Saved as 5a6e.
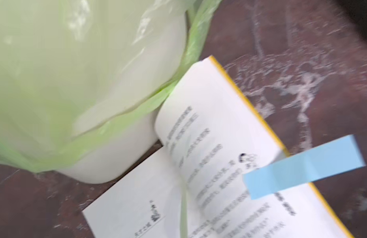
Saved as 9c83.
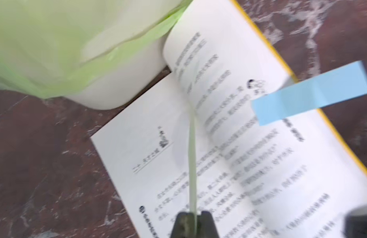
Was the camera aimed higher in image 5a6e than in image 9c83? yes
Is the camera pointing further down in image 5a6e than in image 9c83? no
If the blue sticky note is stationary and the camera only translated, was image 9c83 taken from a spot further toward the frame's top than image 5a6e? no
